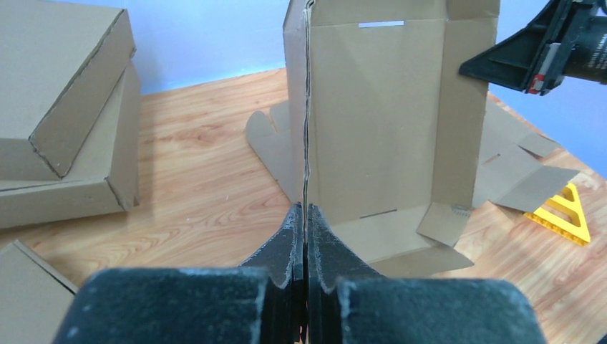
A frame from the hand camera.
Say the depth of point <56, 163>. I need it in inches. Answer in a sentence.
The depth is 12.1 inches.
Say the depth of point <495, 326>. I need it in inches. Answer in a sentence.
The depth is 1.2 inches.
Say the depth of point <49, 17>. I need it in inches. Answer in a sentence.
The depth is 15.5 inches.
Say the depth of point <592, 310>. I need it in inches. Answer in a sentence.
The depth is 16.9 inches.
